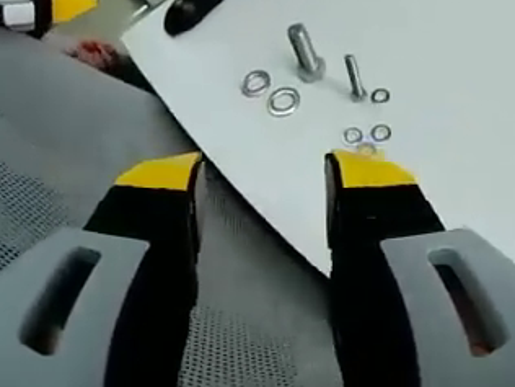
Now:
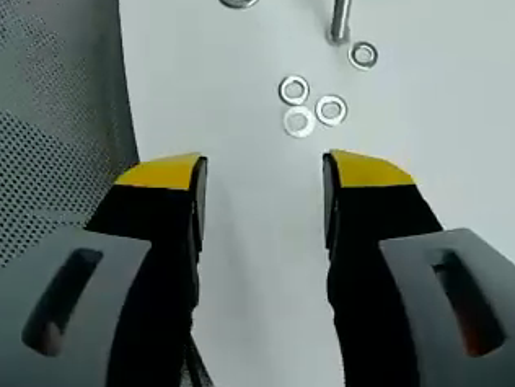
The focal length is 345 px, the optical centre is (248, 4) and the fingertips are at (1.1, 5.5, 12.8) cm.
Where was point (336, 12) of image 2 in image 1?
[352, 81]
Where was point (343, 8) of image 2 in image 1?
[354, 75]
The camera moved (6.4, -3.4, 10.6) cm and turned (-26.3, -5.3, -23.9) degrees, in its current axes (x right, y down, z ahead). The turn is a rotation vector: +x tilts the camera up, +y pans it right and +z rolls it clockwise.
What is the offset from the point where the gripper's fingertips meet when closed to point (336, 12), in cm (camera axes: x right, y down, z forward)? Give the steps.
Same point in image 1: (352, 81)
Lens distortion: too large to triangulate
Estimated depth ~ 19.3 cm
Right of the camera ~ 5.1 cm
Down from the camera ~ 0.4 cm
Offset = (right, down, depth) - fingertips = (5.1, 0.4, 19.3) - (1.1, 5.5, 12.8) = (4.0, -5.1, 6.5) cm
Would closing now pinch that exact spot? no
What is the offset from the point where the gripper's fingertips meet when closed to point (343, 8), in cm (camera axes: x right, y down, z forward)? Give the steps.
Same point in image 1: (354, 75)
Lens distortion: too large to triangulate
Estimated depth ~ 18.6 cm
Right of the camera = (x - centre x) * depth / focal length = (343 - 248) * 18.6 / 345 = 5.1 cm
Down from the camera = (y - centre y) * depth / focal length = (8 - 4) * 18.6 / 345 = 0.2 cm
Offset = (right, down, depth) - fingertips = (5.1, 0.2, 18.6) - (1.1, 5.5, 12.8) = (4.0, -5.3, 5.8) cm
Would closing now pinch that exact spot? no
